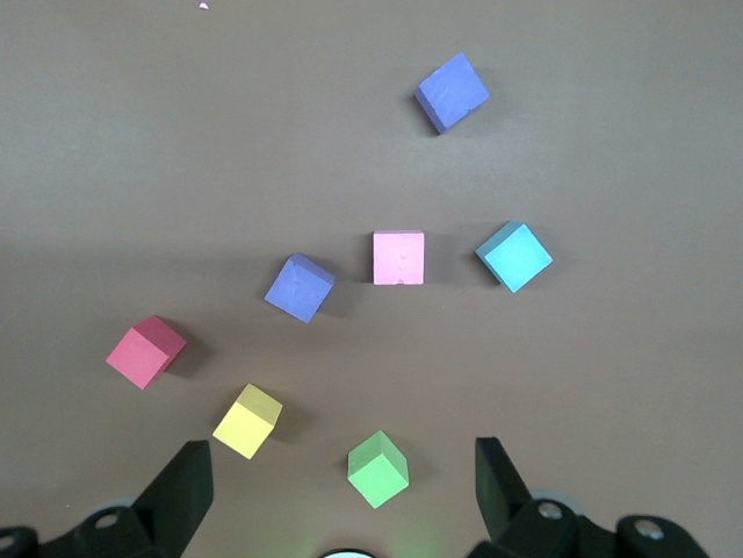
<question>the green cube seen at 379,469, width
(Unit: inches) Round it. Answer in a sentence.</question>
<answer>For the green cube seen at 379,469, the width is 3 inches.</answer>
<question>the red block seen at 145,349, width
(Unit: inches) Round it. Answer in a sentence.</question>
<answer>For the red block seen at 145,349, the width is 3 inches.</answer>
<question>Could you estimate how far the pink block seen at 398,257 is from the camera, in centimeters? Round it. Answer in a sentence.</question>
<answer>The distance between the lens and the pink block seen at 398,257 is 53 centimeters.</answer>
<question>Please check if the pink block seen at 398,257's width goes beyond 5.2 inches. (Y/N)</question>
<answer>N</answer>
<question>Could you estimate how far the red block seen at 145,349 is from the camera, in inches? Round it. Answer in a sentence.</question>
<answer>The z-distance from the camera to the red block seen at 145,349 is 22 inches.</answer>
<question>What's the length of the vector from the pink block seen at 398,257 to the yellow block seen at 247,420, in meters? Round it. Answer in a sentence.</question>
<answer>Measured in 3D, the distance from the pink block seen at 398,257 to the yellow block seen at 247,420 is 0.28 meters.</answer>
